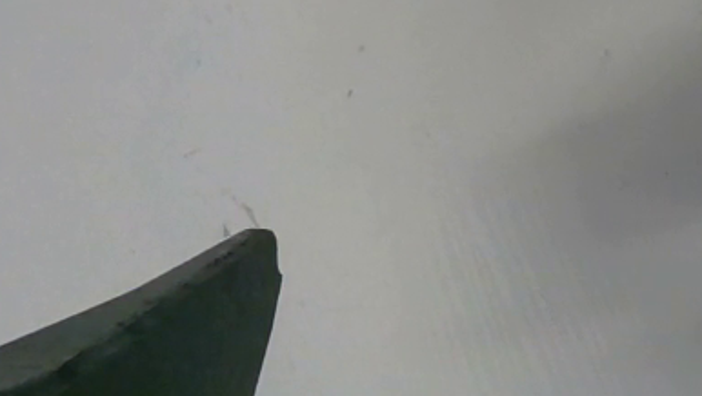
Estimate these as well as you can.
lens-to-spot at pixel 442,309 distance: 11.0 in
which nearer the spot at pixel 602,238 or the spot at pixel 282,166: The spot at pixel 602,238
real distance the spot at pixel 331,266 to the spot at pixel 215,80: 3.6 in
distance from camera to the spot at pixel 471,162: 10.4 in
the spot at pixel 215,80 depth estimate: 13.0 in
